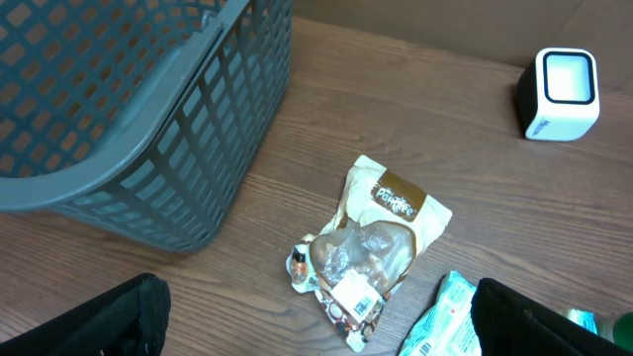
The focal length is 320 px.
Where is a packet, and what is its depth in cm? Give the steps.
Position in the image: (348, 263)
Edge pixels: (324, 227), (401, 279)
Apparent span = sqrt((401 - 324)^2 + (279 - 227)^2) = 93 px
True span: about 12.0 cm
Depth = focal length * true span / apparent span = 320 * 12.0 / 93 = 41.3 cm
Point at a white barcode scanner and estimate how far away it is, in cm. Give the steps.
Position in the image: (557, 87)
Edge pixels: (557, 48), (557, 140)
Apparent span = 140 - 48 = 92 px
True span: about 14.0 cm
Depth = focal length * true span / apparent span = 320 * 14.0 / 92 = 48.7 cm
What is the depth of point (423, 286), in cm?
41.1
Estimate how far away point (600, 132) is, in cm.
52.5
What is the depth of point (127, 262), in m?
0.43
